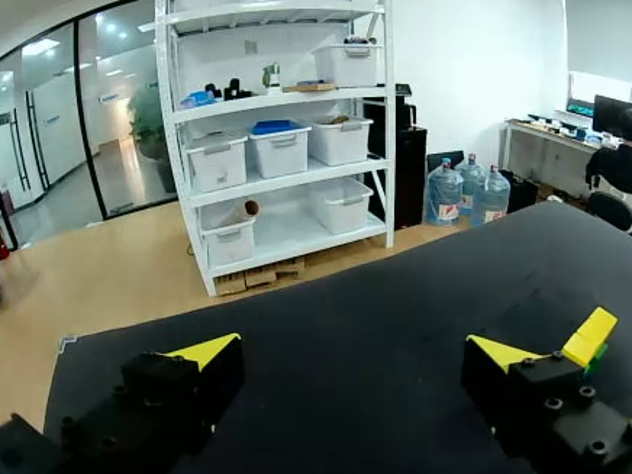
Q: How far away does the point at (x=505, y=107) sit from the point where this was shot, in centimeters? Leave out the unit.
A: 220.2
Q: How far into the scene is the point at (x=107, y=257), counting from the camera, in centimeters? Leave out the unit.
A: 200.0
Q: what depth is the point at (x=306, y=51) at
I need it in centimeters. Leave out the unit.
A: 161.2
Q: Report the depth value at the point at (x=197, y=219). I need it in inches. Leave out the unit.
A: 58.9
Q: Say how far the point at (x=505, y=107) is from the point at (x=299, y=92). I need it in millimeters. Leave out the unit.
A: 2044
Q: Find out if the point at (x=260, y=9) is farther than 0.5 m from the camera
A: Yes
